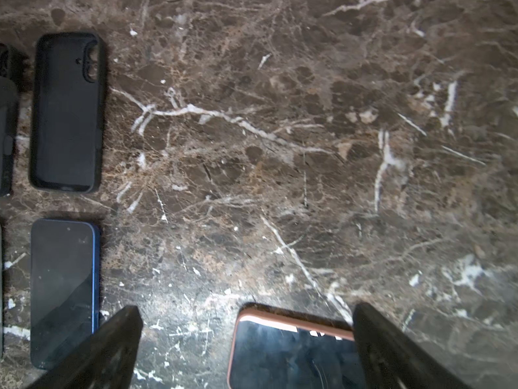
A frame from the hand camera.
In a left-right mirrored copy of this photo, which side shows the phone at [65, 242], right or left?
right

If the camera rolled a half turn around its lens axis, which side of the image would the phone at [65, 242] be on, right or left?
right

